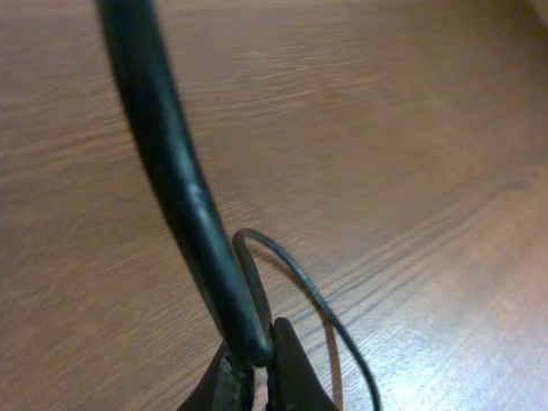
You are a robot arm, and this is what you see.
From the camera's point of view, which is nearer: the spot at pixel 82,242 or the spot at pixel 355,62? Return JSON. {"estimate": "spot at pixel 82,242"}
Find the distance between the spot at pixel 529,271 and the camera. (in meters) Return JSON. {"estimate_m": 0.392}
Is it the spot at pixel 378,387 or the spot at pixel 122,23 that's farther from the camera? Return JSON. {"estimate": "spot at pixel 378,387"}
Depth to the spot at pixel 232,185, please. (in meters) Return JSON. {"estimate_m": 0.259}
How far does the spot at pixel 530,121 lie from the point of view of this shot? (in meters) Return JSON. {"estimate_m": 0.523}
